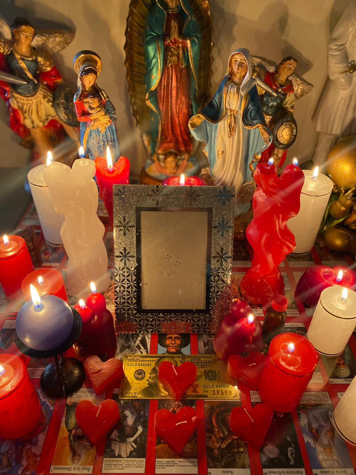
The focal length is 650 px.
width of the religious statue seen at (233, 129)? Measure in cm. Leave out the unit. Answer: 12.0
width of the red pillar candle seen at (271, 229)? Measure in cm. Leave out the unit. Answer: 6.2
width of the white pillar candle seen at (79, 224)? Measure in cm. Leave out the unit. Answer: 5.7
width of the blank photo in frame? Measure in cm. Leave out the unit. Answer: 15.9
